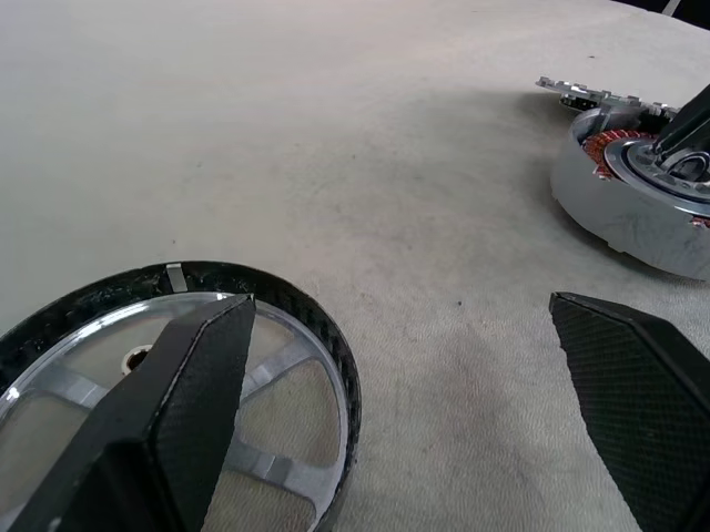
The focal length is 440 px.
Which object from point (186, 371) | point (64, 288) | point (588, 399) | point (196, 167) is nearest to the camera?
point (186, 371)

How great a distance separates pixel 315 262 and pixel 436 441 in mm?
64

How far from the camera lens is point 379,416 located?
10.0cm

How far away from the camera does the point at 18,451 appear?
0.298 feet

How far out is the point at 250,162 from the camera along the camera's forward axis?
0.565ft

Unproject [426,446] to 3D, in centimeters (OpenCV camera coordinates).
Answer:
(1.6, 3.9, 9.6)

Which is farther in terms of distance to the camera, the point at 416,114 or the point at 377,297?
the point at 416,114

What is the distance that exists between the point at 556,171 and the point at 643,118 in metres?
0.048

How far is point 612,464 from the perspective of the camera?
0.075 m

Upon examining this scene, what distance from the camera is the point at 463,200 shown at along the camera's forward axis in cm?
16.5

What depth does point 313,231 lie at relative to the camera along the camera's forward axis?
14.6 cm

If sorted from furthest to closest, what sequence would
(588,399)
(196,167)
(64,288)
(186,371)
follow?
(196,167)
(64,288)
(588,399)
(186,371)

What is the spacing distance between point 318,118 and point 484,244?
104mm

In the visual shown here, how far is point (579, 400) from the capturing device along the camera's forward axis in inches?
3.47

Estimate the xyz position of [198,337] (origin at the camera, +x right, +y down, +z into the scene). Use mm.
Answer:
(-24, 11, 67)

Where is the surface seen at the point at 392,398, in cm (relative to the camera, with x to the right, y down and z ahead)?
(0.9, 3.1, 10.4)

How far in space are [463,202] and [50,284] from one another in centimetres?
13.8

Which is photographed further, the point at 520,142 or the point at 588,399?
the point at 520,142

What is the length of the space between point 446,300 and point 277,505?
0.071m

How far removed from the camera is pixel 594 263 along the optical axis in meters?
0.143

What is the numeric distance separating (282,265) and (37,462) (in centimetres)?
7.5

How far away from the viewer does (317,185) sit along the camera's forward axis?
0.540ft

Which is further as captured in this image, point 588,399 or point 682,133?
point 682,133
